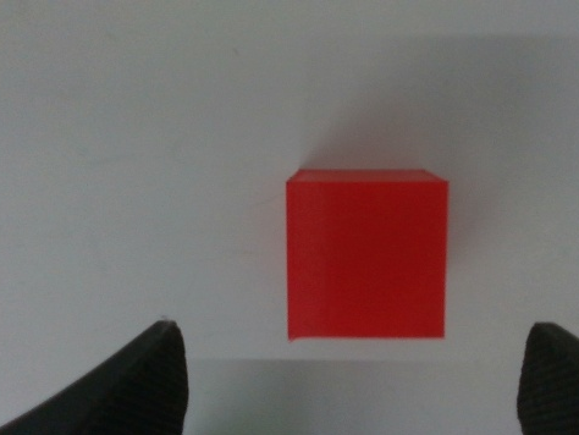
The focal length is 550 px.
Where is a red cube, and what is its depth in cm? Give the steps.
Position in the image: (365, 214)
Edges: (287, 254), (445, 254)
Apparent span = 445 − 287 = 158 px
Real span ≈ 4.8 cm
Depth = focal length × real span / apparent span = 550 × 4.8 / 158 = 16.7 cm
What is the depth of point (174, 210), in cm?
21.8
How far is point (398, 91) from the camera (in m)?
0.208
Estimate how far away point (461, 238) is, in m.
0.218
